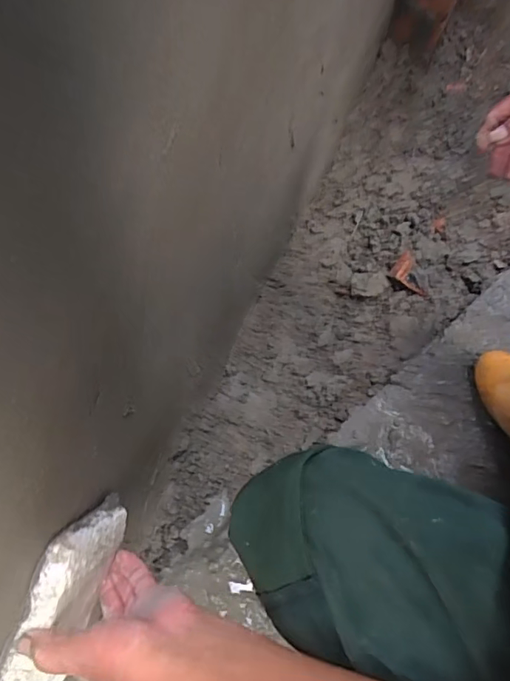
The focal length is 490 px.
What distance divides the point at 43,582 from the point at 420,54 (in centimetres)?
116.4

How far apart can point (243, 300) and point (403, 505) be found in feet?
1.508

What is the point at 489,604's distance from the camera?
32.2 cm

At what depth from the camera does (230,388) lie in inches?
29.17

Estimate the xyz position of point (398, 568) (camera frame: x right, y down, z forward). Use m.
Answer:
(0.098, 0.157, 0.334)

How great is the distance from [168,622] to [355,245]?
713 millimetres

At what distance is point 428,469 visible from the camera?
0.661 m

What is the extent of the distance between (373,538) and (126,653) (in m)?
0.191

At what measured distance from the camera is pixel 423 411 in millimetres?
692

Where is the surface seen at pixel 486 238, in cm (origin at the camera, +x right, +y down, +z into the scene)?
(43.2, -18.9, 90.5)

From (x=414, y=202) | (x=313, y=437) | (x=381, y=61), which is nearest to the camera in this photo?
(x=313, y=437)

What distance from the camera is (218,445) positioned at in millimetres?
700

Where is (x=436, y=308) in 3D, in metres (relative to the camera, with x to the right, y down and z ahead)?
(0.297, -0.053, 0.797)

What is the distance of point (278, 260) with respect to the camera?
84.3 centimetres

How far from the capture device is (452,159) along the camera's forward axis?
968 mm

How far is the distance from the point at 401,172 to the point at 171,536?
30.54 inches

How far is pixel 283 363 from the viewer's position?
0.785m

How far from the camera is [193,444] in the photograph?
2.252 feet

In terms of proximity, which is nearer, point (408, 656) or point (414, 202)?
point (408, 656)

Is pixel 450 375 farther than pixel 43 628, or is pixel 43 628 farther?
pixel 450 375

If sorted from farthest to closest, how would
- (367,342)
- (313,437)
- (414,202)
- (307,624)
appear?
(414,202) > (367,342) > (313,437) > (307,624)

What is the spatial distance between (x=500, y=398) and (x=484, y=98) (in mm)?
719

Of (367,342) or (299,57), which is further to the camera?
(367,342)
